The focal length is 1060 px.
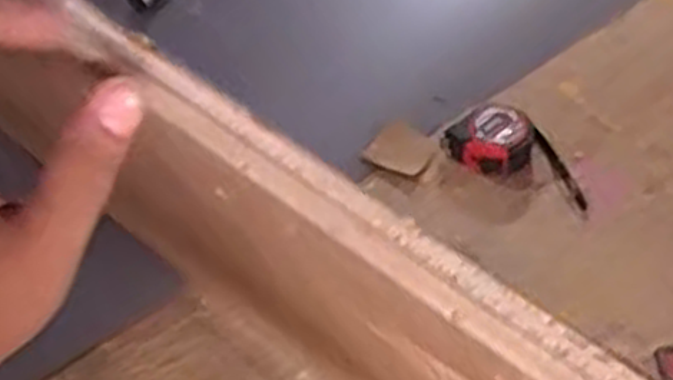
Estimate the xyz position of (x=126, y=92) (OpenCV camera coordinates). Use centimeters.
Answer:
(-7.3, -3.3, 37.0)

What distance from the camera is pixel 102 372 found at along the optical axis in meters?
0.865

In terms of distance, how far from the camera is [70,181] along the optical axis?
14.36 inches

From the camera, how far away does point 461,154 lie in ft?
3.237

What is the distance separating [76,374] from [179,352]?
0.289 ft

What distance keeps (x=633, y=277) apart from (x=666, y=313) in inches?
1.68

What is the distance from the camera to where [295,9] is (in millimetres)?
1304

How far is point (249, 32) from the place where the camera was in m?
1.290

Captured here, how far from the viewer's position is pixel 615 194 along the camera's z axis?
95.9 centimetres

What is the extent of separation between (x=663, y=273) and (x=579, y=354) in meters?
0.616

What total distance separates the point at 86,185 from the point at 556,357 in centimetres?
17.1

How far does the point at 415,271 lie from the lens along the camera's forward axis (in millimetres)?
327

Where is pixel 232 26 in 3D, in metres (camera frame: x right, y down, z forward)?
(-0.124, -0.193, 1.280)

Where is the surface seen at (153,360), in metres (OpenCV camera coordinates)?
(-0.152, 0.142, 0.867)

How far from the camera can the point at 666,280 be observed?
87.8 cm

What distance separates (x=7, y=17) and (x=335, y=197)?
0.128 meters

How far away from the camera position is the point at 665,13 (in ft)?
3.668

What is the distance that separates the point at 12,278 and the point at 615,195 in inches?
27.22

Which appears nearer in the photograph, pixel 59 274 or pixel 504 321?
pixel 504 321
